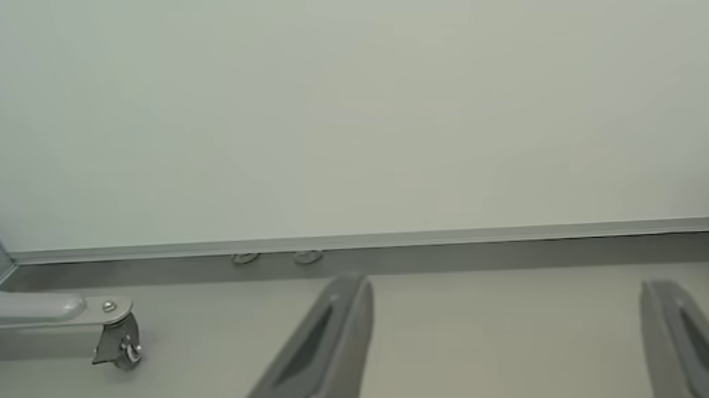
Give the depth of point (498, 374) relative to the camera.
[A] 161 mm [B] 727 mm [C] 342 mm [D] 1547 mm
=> [B]
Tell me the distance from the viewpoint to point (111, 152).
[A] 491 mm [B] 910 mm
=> [B]
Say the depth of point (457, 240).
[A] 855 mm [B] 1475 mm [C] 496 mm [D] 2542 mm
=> [A]
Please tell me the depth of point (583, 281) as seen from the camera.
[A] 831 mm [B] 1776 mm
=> [A]
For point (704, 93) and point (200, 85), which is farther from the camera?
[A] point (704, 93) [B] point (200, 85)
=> [B]
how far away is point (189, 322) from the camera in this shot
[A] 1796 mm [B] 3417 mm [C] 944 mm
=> [C]
